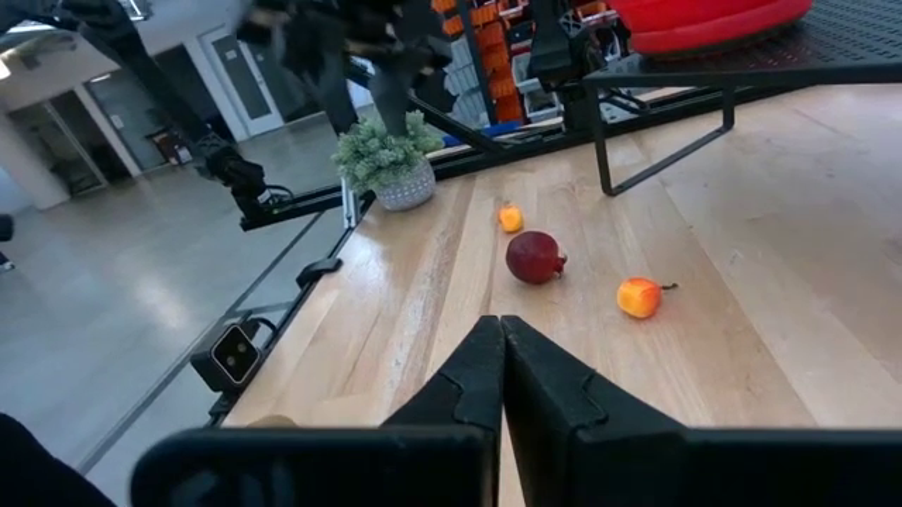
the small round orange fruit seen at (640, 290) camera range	332 millimeters
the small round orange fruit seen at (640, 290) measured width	30 millimeters
